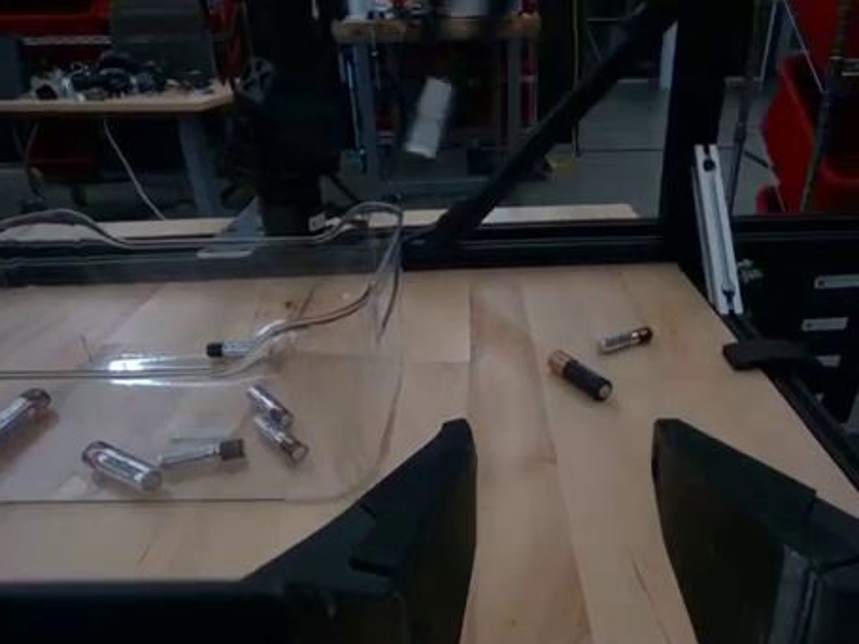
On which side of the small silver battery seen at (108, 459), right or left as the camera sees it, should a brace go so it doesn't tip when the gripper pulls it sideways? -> right
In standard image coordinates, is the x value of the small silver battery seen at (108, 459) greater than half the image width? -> no
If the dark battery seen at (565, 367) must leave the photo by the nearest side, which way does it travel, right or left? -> right
